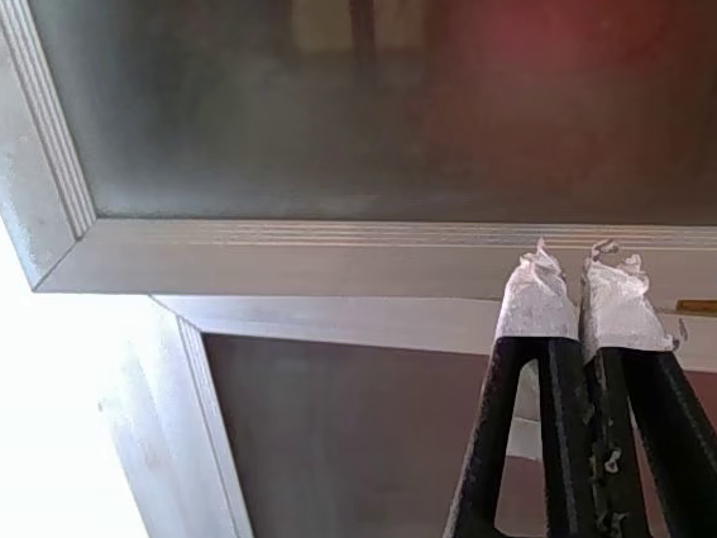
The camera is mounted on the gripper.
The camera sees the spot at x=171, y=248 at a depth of 39.3 cm.
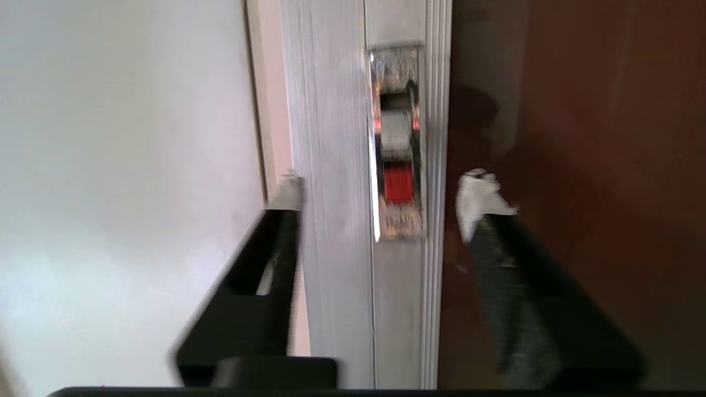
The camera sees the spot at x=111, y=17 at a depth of 38.3 cm.
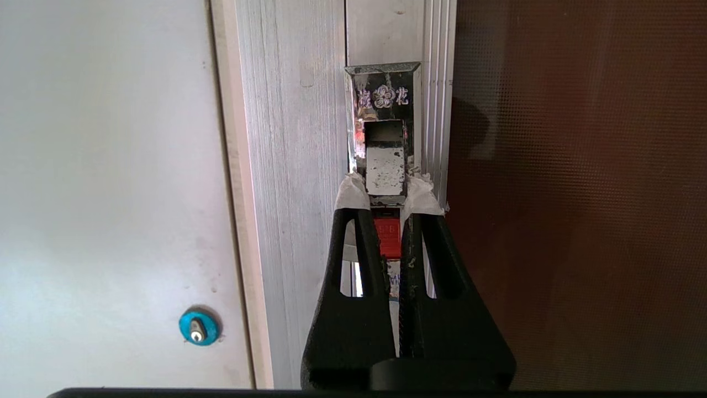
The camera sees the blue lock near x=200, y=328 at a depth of 40.8 cm.
